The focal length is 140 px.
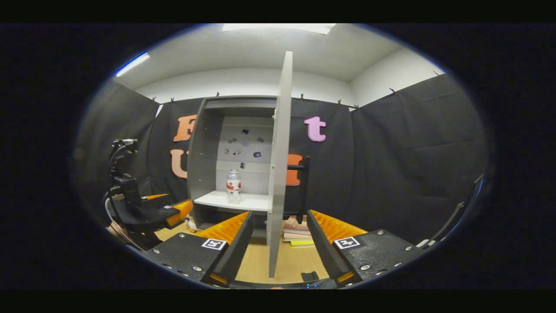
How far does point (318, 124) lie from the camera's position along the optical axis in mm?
1070

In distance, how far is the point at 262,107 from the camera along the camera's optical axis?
688mm

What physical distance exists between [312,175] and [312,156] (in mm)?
160

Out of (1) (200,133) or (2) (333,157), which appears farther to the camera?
(2) (333,157)

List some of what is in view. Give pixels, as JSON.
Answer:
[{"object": "door", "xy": [278, 174]}]

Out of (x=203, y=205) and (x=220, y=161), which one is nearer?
(x=203, y=205)

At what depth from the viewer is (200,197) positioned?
24.97 inches

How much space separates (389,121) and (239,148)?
1131mm

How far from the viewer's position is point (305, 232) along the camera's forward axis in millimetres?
627

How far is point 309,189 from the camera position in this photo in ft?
3.133

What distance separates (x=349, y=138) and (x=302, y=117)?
445 mm

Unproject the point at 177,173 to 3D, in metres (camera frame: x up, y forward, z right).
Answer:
(-0.128, 0.940, -0.870)

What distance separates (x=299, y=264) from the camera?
1.400 feet

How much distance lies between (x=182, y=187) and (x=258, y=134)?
820mm

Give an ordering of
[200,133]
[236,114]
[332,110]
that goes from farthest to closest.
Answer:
[332,110]
[236,114]
[200,133]

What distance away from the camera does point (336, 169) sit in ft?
3.245

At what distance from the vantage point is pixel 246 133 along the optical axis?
0.921 m

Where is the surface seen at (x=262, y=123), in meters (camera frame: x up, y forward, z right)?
(0.294, 0.941, -0.118)
